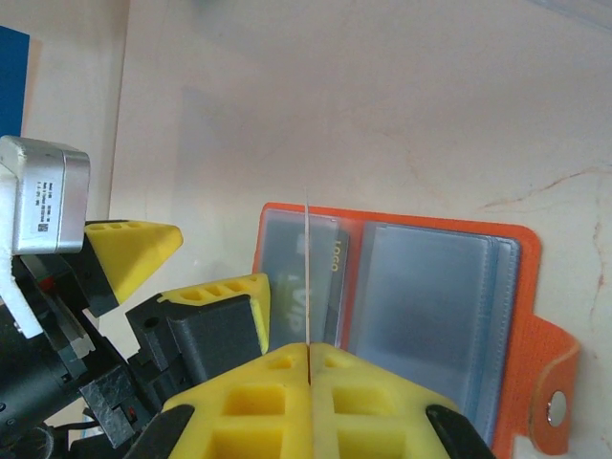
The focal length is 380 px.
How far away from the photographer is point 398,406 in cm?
6.5

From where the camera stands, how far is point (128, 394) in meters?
0.161

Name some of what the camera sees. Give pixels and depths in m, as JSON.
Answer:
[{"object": "thin credit card", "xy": [325, 277], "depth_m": 0.184}]

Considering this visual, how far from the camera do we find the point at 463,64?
0.512ft

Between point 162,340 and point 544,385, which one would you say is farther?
point 162,340

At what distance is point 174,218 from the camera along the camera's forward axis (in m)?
0.397

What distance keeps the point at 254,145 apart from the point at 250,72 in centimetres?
6.3

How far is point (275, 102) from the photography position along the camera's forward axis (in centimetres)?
26.3

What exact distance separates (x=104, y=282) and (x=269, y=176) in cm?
12.8

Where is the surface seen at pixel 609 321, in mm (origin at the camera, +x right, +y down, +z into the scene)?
(92, 28, 113)

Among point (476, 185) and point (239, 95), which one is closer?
point (476, 185)

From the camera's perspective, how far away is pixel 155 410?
16.4 centimetres

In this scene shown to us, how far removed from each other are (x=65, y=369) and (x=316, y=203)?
0.147 meters

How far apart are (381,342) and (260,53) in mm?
228

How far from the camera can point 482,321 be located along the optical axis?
5.49 inches

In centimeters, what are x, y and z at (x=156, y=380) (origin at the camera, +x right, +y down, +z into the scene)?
(-5.9, 6.0, 14.8)

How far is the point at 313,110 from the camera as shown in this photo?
0.755 feet

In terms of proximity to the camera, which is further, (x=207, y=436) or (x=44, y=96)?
(x=44, y=96)
